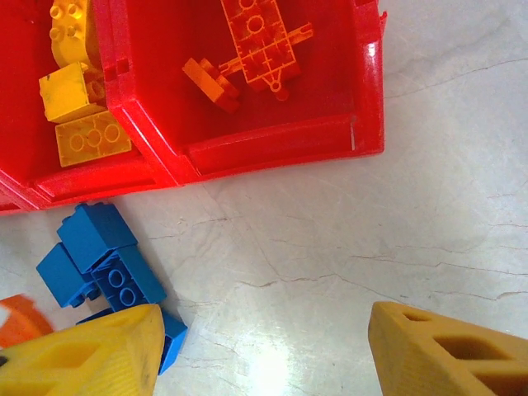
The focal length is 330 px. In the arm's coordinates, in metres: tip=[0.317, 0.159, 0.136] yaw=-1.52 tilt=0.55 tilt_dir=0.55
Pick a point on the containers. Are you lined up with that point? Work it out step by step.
Containers: pixel (272, 144)
Where the gripper would land: (318, 255)
Error right in the image ~ -0.016 m
Error up in the image ~ 0.065 m
Image right, in the arm's axes = (cos(yaw), sin(yaw)) = (cos(-1.52), sin(-1.52)) = (0.051, -0.999)
Image up, in the arm's axes = (-sin(yaw), cos(yaw)) = (0.999, 0.051)
Move = error right * image right + error up * image up = -0.016 * (0.051, -0.999) + 0.065 * (0.999, 0.051) = (0.064, 0.019) m
Goal = tip + move = (0.317, 0.159) + (0.064, 0.019) = (0.381, 0.178) m
Length of the move = sqrt(0.064**2 + 0.019**2) = 0.067 m
Lined up (within 0.02 m)? 0.067 >= 0.02, so no
